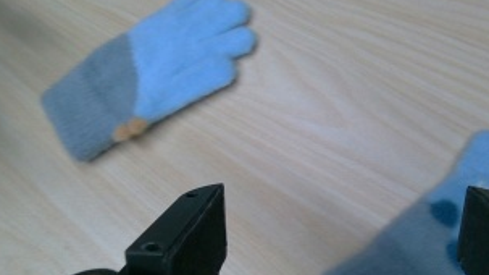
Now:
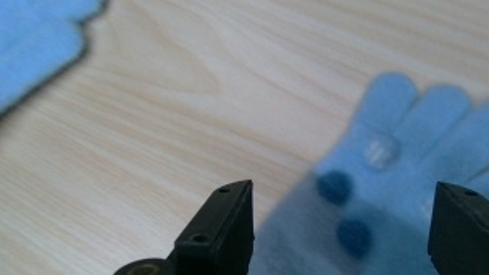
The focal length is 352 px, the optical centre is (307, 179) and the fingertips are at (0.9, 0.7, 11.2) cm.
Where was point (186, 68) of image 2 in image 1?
[316, 105]
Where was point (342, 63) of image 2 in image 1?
[448, 118]
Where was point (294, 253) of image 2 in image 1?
[407, 262]
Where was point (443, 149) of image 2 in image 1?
out of view
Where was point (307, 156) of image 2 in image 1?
[416, 187]
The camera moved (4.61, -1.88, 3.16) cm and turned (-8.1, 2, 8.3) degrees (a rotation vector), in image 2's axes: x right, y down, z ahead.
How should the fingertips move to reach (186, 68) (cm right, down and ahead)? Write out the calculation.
In image 1: (316, 105)
Lens distortion: small
Corrected for the turn = (316, 105) rotated by (8.1, -2, -8.3) degrees = (289, 52)
Parallax in x = 289 - 186 = 103 px
Pixels from centre = 289 - 307 = -18 px
Depth = (focal length × move right - pixels from centre × move ahead) / parallax = (352 × 4.61 - (-18) × 3.16) / 103 = (1622.72 - (-56.88)) / 103 = 1679.6 / 103 = 16.3 cm
Right of the camera = (x - centre x) × depth / focal length = (186 - 307) × 16.3 / 352 = -5.6 cm
Down from the camera = (y - centre y) × depth / focal length = (68 - 179) × 16.3 / 352 = -5.1 cm
Offset = (right, down, depth) - fingertips = (-5.6, -5.1, 16.3) - (0.9, 0.7, 11.2) = (-6.5, -5.8, 5.1) cm
Between the fingers? no
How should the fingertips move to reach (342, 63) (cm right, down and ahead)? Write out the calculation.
In image 1: (448, 118)
Lens distortion: small
Corrected for the turn = (448, 118) rotated by (8.1, -2, -8.3) degrees = (425, 47)
Parallax in x = 425 - 342 = 83 px
Pixels from centre = 425 - 307 = 118 px
Depth = (focal length × move right - pixels from centre × move ahead) / parallax = (352 × 4.61 - 118 × 3.16) / 83 = (1622.72 - 372.88) / 83 = 1249.84 / 83 = 15.1 cm
Right of the camera = (x - centre x) × depth / focal length = (342 - 307) × 15.1 / 352 = 1.5 cm
Down from the camera = (y - centre y) × depth / focal length = (63 - 179) × 15.1 / 352 = -5.0 cm
Offset = (right, down, depth) - fingertips = (1.5, -5.0, 15.1) - (0.9, 0.7, 11.2) = (0.6, -5.7, 3.9) cm
Between the fingers? no
